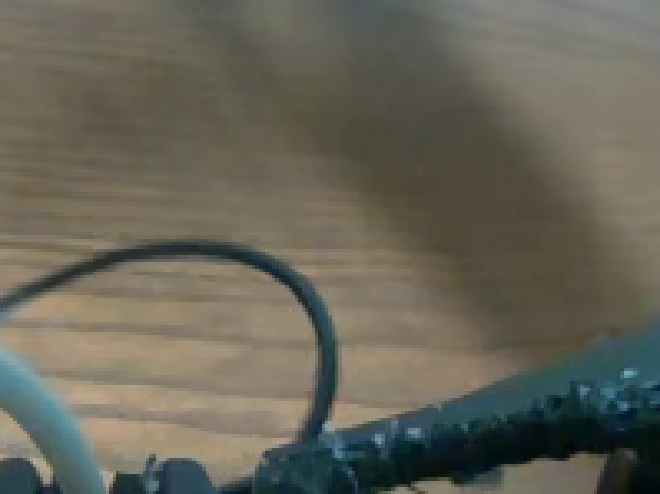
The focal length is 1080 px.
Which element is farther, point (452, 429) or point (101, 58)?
point (101, 58)

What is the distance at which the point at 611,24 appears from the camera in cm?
60.4

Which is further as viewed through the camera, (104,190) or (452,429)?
(104,190)

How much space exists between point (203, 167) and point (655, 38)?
0.324 m

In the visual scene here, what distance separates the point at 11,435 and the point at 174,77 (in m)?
0.149

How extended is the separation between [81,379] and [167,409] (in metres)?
0.035

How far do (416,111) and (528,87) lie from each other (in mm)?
81

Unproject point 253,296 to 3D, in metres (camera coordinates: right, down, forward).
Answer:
(-0.030, 0.018, 0.409)

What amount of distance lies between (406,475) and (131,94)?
9.56 inches

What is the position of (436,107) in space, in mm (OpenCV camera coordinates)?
(45, -63, 499)

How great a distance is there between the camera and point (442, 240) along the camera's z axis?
1.583ft

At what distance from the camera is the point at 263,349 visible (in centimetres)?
40.7

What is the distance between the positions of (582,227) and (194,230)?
224mm

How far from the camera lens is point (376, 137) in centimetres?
46.9

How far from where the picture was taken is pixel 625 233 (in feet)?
1.863

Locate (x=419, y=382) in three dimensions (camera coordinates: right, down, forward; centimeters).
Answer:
(3.3, 5.4, 45.7)

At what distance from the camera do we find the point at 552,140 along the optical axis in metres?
0.548

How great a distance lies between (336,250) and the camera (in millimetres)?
442

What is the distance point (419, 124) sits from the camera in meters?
0.489

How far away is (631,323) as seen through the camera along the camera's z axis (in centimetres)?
55.5
